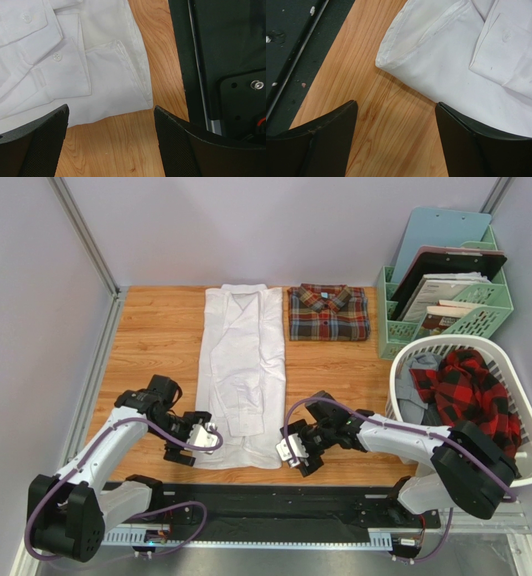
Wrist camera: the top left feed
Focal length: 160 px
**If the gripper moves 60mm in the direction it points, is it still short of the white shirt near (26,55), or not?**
yes

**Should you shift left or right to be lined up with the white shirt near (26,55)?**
left

